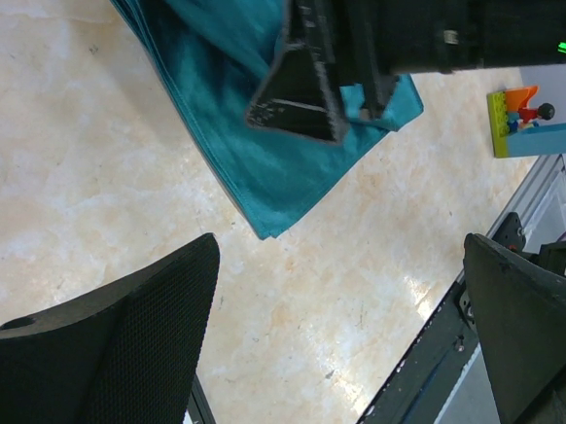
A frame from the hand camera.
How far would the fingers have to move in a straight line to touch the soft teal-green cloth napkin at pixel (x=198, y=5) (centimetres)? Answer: approximately 26.3 centimetres
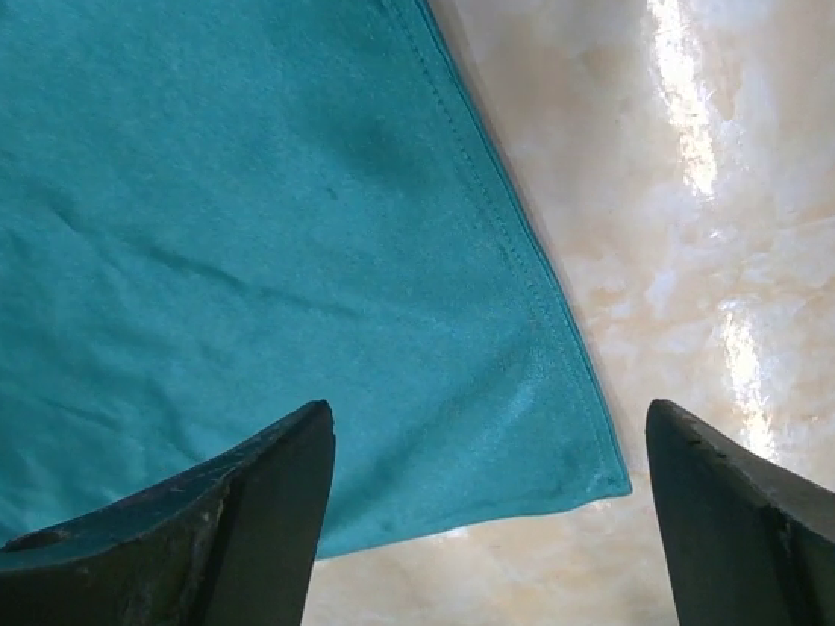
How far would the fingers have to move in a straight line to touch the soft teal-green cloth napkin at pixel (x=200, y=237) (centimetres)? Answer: approximately 10.0 centimetres
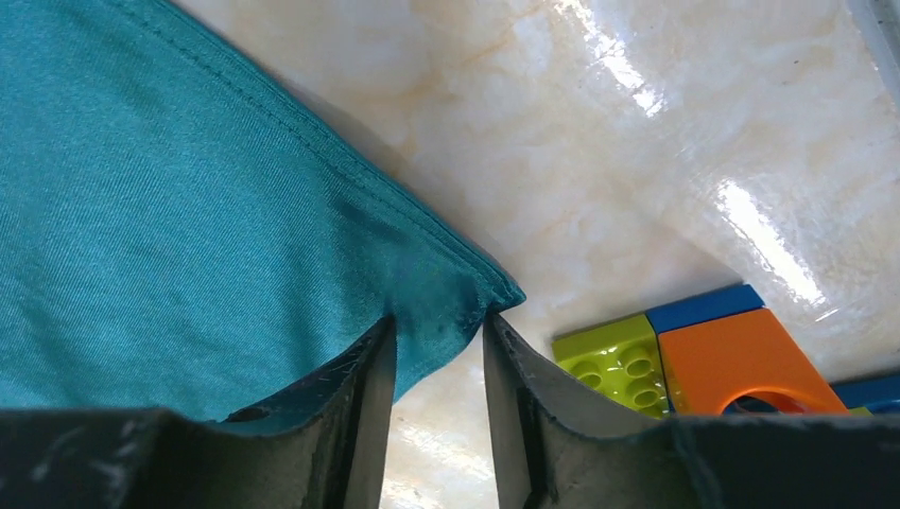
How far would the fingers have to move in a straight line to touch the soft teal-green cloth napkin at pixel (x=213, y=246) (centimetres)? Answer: approximately 7.1 centimetres
